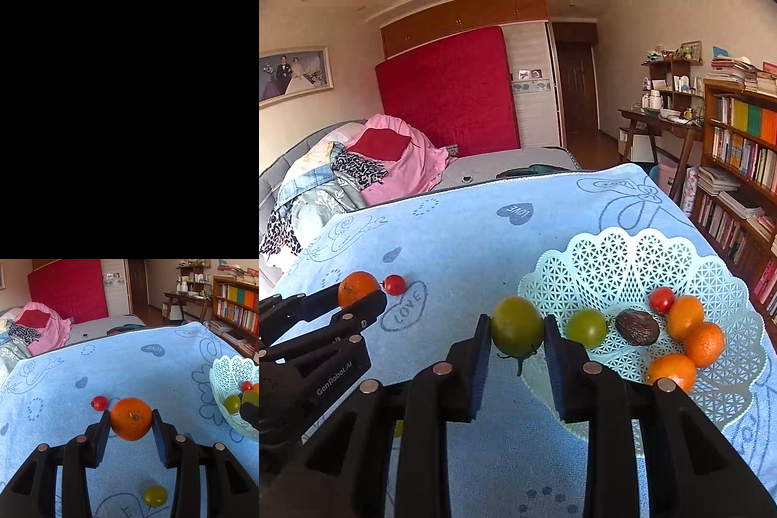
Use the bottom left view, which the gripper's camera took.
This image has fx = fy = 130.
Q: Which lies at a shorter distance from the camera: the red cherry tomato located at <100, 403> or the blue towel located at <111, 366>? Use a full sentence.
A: Between the red cherry tomato located at <100, 403> and the blue towel located at <111, 366>, the one that comes first in depth is the red cherry tomato.
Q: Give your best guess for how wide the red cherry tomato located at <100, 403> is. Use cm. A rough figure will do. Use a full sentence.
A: In reality, the red cherry tomato located at <100, 403> is 3 cm wide.
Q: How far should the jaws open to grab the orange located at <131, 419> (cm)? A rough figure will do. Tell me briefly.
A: The orange located at <131, 419> has a width of 4 cm.
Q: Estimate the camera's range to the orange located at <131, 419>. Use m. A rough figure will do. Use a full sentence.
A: Seen from the camera, the orange located at <131, 419> lies at a depth of 0.10 m.
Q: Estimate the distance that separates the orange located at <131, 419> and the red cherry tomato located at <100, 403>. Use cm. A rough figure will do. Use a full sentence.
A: The direct distance between the orange located at <131, 419> and the red cherry tomato located at <100, 403> works out to 14 cm.
